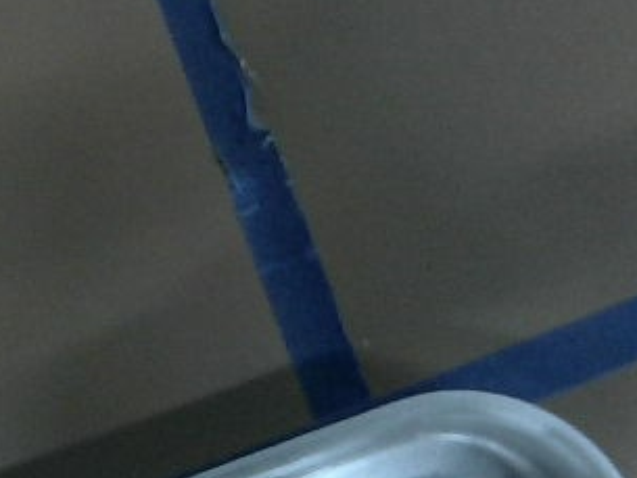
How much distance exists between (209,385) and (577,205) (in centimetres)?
6.6

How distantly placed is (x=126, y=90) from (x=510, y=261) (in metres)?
0.07

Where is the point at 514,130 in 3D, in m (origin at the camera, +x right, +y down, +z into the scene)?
(0.032, -0.018, 0.163)

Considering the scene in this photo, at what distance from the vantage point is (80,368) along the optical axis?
15.5cm

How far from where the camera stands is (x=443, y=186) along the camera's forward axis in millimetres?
161

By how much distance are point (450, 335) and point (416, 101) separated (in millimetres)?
38

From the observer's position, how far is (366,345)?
159 mm

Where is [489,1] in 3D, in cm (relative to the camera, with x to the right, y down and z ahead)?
(2.8, -3.9, 16.3)

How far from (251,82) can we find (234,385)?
49mm

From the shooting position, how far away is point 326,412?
15.8 cm

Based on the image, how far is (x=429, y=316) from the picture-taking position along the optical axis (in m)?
0.16

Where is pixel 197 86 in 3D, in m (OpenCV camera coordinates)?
(-0.020, -0.025, 0.158)

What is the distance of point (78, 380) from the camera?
6.10 inches

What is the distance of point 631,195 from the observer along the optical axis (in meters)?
0.16

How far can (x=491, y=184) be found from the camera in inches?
6.37

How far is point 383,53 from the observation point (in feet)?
0.53

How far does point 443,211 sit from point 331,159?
20 mm

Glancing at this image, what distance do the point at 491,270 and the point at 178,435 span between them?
58 millimetres
